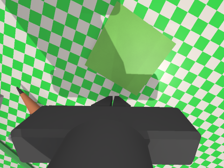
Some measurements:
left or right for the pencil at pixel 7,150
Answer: Left, I think.
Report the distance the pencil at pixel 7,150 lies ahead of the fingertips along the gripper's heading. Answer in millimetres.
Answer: Estimated 6 mm.
